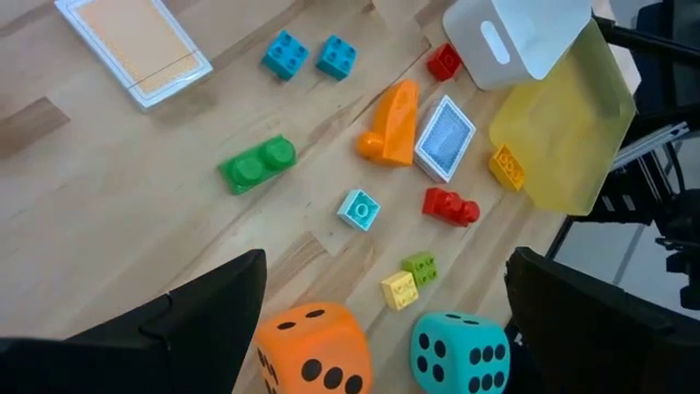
### Left/right offset of the teal die seen at (461, 350) with respect to the end effector (centimeters)?
9.8 cm right.

### In the approach direction, what's the distance between the fingertips and the teal die seen at (461, 350) (centimeters)?
Approx. 18.6 cm.

### Tell me how to nudge the arm so it's aiming right at the blue block seen at (288, 54). In centimeters, please.
7.3 cm left, 7.1 cm up.

### In the tool frame, what's the up-or-down component of the offset to the teal die seen at (461, 350) from the tool axis (centimeters)?
20.8 cm down.

### How far is it from the fingertips to the red block seen at (453, 209) (centimeters)?
Approx. 32.4 cm.

### How much more forward travel do the fingers need to be level with the blue block seen at (288, 54) (centimeters)?
Approx. 26.7 cm.

